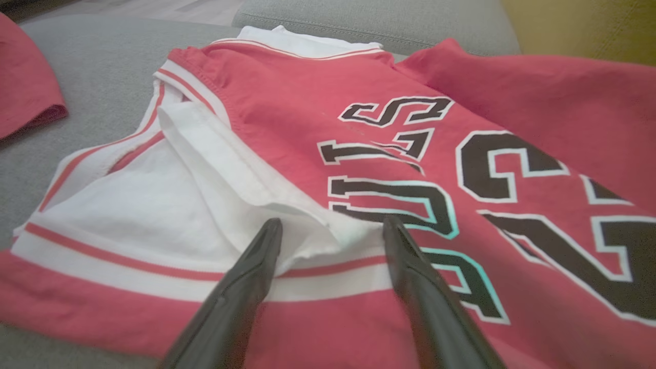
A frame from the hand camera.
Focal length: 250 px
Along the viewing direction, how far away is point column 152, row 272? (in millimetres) approximately 95 mm
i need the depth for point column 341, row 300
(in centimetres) approximately 9.3 cm
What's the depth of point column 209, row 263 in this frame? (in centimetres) approximately 9.9 cm
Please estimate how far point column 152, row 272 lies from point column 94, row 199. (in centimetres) approximately 4.5 cm
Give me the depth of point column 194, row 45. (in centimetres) approximately 24.9 cm
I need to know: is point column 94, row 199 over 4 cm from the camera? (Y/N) Y
